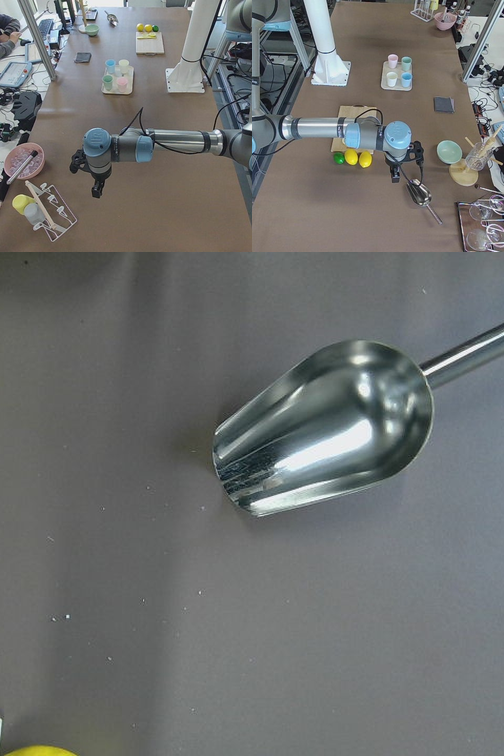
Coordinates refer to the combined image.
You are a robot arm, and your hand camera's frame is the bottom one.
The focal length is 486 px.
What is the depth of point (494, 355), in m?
0.30
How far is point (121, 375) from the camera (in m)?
0.37
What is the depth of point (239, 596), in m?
0.36
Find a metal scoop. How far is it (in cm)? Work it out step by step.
Location: (325, 426)
Edges: (349, 342), (402, 469)
Size in the image = sqrt((402 - 349)^2 + (469 - 342)^2) = 138 px
Physical size: about 9.0 cm
Depth = focal length * physical size / size in the image = 486 * 9.0 / 138 = 31.7 cm
